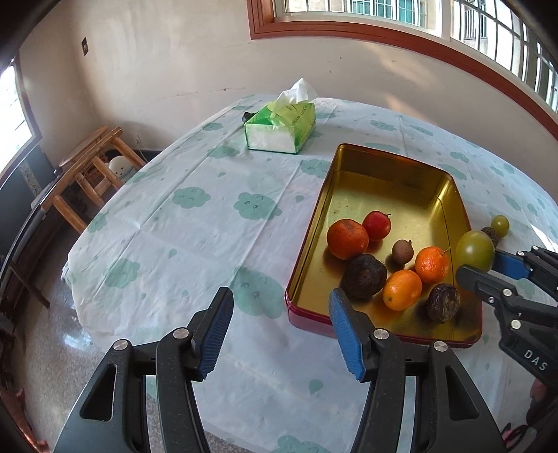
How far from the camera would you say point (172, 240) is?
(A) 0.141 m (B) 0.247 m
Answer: B
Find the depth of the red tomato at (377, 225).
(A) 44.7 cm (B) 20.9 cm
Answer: B
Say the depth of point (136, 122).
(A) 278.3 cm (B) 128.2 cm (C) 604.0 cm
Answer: B
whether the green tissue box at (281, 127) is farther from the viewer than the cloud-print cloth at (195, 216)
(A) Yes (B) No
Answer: A
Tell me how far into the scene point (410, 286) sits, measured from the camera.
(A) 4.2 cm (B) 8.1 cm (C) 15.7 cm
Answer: C
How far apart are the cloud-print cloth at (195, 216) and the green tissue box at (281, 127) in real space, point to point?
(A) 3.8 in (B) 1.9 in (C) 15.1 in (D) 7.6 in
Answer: D
